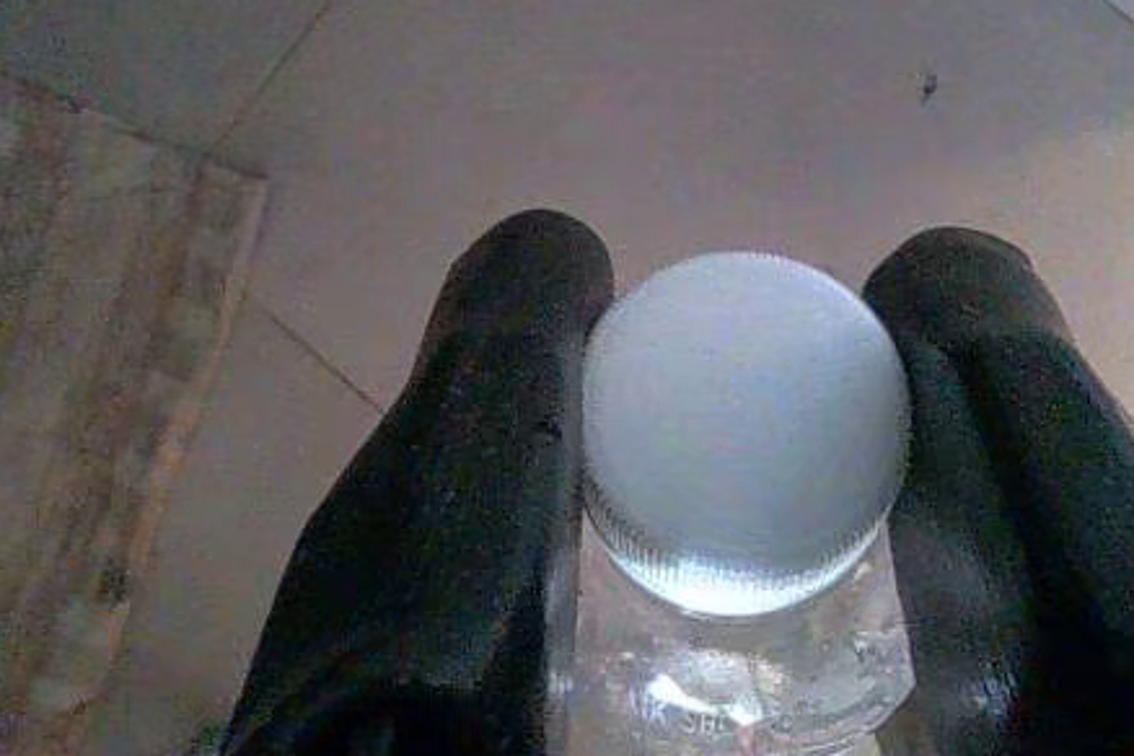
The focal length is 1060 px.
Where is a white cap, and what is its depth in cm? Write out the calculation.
Pixel: (746, 407)
Edges: (745, 255), (745, 614)
Size in the image = 614 − 255 = 359 px
True size ≈ 2.9 cm
Distance = focal length × true size / size in the image = 1060 × 2.9 / 359 = 8.6 cm
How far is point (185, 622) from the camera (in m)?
0.716
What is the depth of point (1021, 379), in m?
0.075
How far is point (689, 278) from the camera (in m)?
0.090
